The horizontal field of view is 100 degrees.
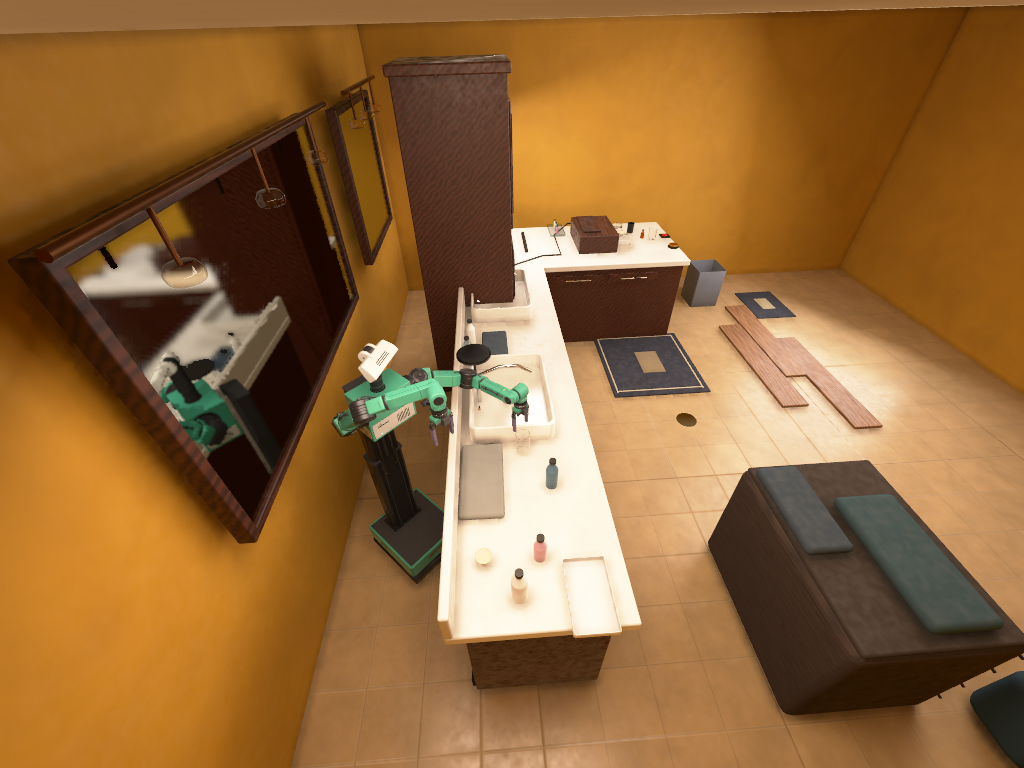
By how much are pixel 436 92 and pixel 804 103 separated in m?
4.233

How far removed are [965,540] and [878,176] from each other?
4352 millimetres

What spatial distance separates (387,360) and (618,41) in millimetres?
4192

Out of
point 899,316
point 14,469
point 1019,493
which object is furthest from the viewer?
point 899,316

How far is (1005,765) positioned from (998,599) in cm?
95.1

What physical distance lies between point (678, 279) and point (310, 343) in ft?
11.364

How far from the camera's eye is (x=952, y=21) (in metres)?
4.177

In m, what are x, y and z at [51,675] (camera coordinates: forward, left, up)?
(1.007, 1.076, -0.681)

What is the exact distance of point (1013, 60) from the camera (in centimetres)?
380.7

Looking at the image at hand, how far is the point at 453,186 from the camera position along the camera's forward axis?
9.542ft

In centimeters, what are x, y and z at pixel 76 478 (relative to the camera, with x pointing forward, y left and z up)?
(109.3, 110.5, -24.0)

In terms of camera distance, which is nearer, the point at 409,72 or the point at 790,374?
the point at 409,72

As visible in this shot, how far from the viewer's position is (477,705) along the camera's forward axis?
220.8 centimetres

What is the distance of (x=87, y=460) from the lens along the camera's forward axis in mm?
1125

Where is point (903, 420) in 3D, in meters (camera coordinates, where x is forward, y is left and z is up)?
(3.670, -3.335, -0.311)

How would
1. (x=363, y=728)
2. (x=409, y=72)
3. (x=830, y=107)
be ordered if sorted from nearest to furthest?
1. (x=363, y=728)
2. (x=409, y=72)
3. (x=830, y=107)

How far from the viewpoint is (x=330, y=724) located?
85.09 inches

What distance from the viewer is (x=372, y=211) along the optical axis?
357.6cm

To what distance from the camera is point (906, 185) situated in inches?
190.54

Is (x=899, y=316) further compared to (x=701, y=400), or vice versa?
(x=899, y=316)

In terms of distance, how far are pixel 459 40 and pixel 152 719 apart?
16.602 ft

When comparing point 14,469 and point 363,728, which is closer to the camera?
point 14,469

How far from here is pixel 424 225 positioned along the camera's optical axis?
10.049 ft
